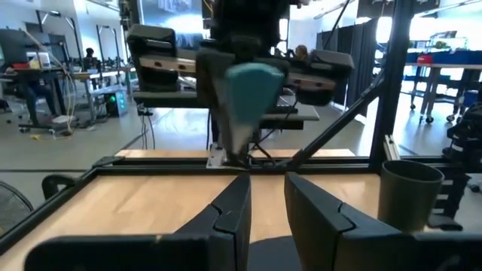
Work out whether, in its camera frame, the gripper shifts up or down to point straight at the cup.
Answer: down
From the fingertips, how far forward (along the gripper axis) is the cup in cm?
Answer: around 19.3 centimeters
Give the horizontal offset in the image from the fingertips to the cup. In cm, please.
Answer: 22.3 centimeters right
